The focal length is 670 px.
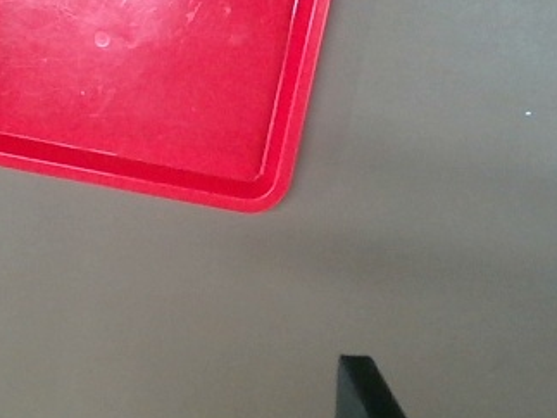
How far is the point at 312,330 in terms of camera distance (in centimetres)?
70.4

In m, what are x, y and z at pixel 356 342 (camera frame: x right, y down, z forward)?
(0.076, 0.134, 0.713)

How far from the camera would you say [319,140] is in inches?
25.65

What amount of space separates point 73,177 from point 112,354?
19.7 cm

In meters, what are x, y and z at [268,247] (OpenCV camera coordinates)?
(-0.012, 0.037, 0.674)

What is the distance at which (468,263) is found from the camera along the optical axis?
70.4cm

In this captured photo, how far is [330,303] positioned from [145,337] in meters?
0.190

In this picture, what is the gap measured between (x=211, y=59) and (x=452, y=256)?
1.013 feet

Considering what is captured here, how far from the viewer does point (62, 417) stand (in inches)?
27.50

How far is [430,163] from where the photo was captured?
67.1 cm

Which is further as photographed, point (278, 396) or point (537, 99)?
point (278, 396)

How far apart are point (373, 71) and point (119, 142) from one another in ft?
0.820

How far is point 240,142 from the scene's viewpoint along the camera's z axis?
0.641 metres

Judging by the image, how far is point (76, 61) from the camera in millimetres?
602

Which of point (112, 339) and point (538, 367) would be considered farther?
point (538, 367)

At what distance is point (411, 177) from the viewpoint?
2.206 ft

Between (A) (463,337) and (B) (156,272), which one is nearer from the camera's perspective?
(B) (156,272)

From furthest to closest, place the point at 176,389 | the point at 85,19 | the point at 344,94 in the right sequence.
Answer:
the point at 176,389
the point at 344,94
the point at 85,19

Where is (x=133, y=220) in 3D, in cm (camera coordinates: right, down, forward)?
(-14.3, 1.1, 65.1)

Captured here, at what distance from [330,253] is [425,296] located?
0.350 ft

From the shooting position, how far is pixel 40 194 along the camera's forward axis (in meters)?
0.632

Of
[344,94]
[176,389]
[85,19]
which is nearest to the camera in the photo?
[85,19]

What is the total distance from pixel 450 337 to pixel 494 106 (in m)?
0.237
